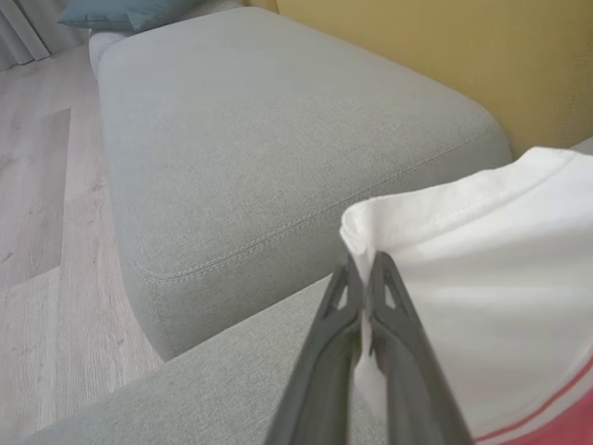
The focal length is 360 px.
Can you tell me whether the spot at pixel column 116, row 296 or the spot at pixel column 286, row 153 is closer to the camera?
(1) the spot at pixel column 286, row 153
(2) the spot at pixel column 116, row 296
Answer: (1)
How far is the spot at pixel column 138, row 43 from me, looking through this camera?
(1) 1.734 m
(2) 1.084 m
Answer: (2)
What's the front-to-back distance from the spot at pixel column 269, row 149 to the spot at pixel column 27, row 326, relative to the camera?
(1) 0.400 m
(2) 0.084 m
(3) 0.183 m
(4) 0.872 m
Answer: (1)
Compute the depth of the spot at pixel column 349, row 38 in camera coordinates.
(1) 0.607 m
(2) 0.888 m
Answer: (2)
